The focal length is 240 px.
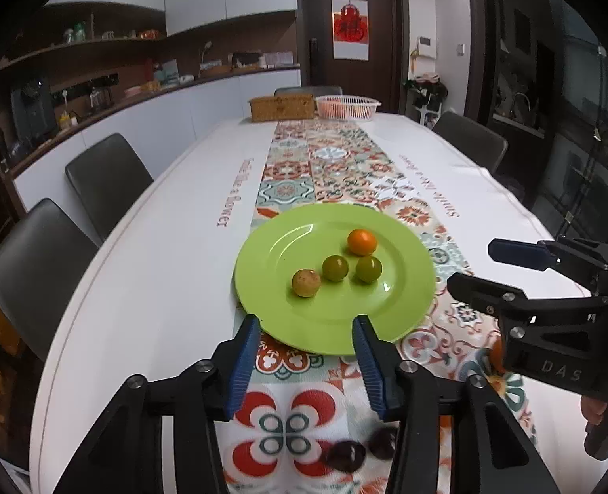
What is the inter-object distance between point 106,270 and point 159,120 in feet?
4.293

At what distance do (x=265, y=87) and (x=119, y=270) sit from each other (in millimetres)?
1768

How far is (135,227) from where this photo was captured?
37.4cm

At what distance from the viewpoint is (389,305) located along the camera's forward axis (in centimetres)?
22.3

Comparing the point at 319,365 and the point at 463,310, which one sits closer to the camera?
the point at 319,365

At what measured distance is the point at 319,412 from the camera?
0.526ft

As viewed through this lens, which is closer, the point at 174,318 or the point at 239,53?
the point at 174,318

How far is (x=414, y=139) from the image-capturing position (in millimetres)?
677

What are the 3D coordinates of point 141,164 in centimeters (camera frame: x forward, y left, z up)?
(88.5, 73.5, 38.3)

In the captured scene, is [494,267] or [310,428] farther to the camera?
[494,267]

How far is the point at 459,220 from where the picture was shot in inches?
13.50

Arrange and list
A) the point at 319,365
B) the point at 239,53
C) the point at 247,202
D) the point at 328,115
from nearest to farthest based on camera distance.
the point at 319,365
the point at 247,202
the point at 328,115
the point at 239,53

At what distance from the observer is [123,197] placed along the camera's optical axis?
2.536 feet

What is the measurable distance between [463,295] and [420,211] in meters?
0.269

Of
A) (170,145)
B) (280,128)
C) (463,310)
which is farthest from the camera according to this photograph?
(170,145)

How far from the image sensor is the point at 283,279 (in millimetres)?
259

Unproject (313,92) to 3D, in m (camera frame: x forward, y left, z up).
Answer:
(1.049, -0.046, 0.778)

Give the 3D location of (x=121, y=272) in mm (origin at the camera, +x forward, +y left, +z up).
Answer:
(287, 273, -35)

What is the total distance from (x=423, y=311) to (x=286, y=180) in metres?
0.343

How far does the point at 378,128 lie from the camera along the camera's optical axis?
2.477 ft

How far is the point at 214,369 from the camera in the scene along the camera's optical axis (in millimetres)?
75

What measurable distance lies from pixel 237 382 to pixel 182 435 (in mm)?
34

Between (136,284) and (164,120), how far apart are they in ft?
4.675
